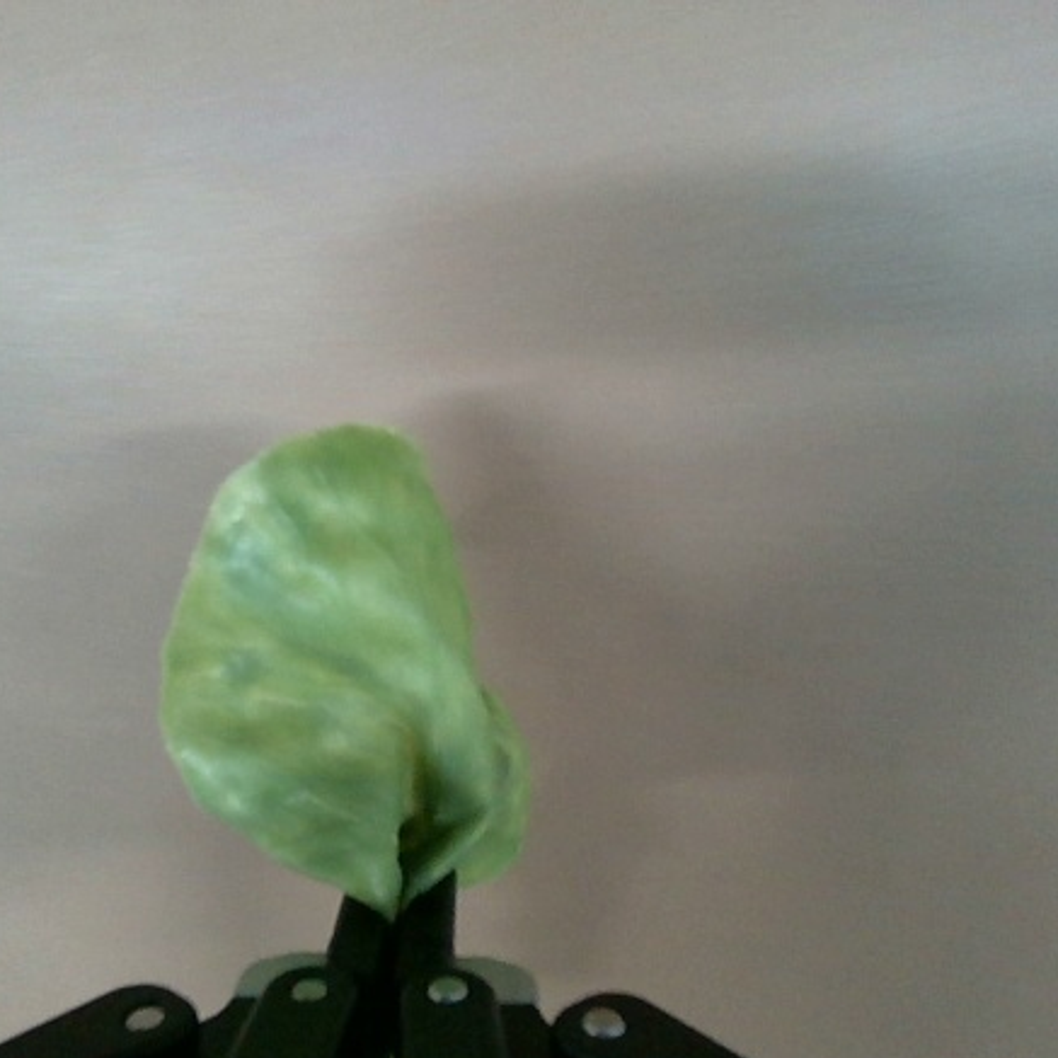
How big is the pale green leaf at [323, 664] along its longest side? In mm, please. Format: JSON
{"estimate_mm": 73}

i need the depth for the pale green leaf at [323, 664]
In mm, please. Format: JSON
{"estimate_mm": 145}

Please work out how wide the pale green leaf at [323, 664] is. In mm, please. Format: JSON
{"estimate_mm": 51}

